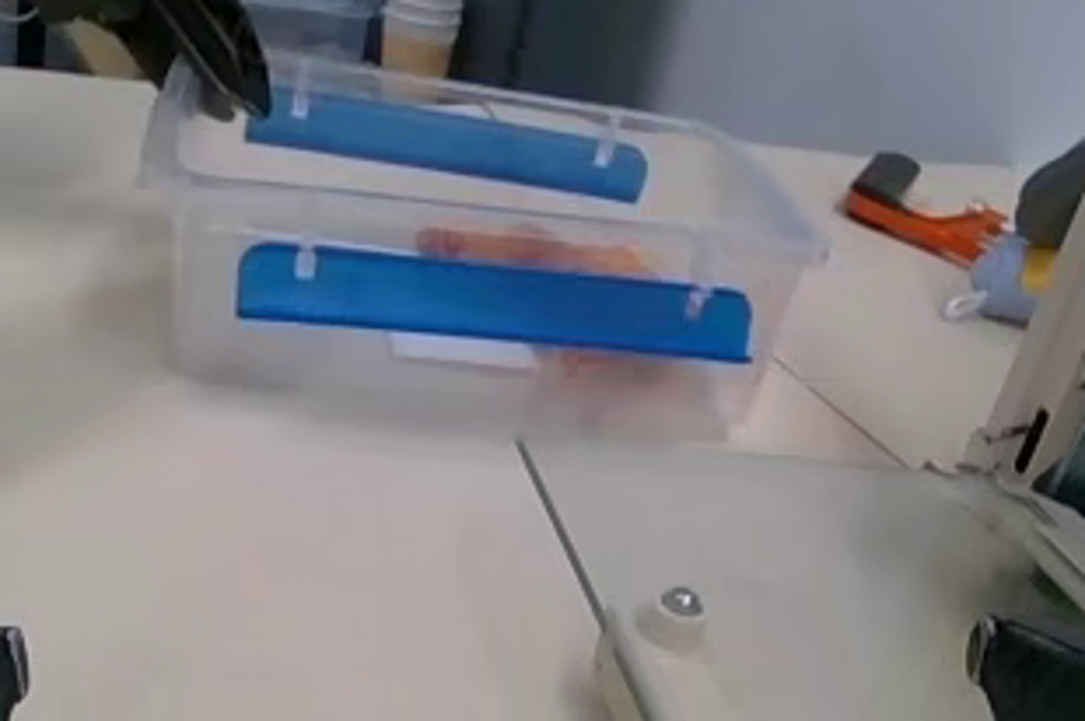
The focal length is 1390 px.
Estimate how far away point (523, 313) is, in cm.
39.8
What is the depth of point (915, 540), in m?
0.412
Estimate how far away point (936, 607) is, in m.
0.378
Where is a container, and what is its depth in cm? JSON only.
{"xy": [400, 246], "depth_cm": 38.4}
